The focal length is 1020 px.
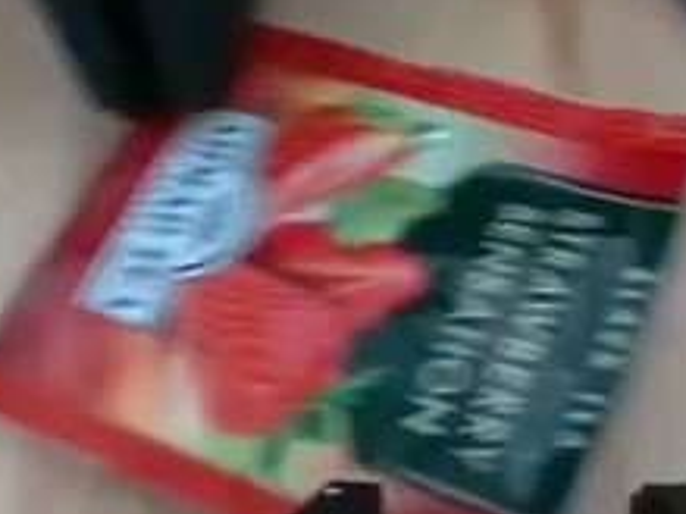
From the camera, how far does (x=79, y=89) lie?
151mm

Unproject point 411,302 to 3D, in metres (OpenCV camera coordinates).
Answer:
(0.009, 0.006, 0.126)

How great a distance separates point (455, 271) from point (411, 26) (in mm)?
38

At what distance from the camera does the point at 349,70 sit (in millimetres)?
142

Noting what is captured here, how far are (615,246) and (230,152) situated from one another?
53 mm

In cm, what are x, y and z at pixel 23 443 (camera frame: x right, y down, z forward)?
(-4.0, 2.4, 13.0)

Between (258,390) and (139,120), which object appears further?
(139,120)

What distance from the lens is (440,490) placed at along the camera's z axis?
116mm

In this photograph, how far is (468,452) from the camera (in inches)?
4.61

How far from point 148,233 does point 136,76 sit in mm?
23

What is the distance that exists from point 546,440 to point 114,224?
0.07 m

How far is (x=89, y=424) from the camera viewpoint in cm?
12.9

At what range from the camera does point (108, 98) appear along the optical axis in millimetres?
145

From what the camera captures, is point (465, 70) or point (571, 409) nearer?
point (571, 409)

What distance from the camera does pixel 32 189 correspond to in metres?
0.15

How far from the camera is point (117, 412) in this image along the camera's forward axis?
0.13 m

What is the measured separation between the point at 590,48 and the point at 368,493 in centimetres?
7.1

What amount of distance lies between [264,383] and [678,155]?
5.9 centimetres

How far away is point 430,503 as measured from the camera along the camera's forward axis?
11.6cm

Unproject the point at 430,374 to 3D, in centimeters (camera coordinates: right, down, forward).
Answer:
(1.1, 1.4, 12.2)
